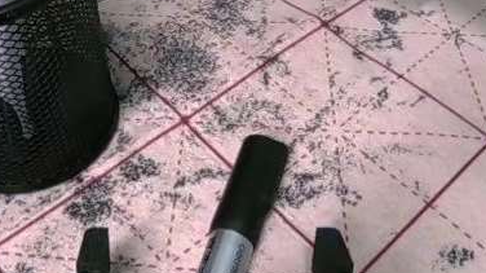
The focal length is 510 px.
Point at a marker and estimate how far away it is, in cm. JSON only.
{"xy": [250, 193], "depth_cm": 19.9}
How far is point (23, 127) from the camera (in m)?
0.193
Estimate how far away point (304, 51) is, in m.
0.273
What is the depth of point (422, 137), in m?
0.234
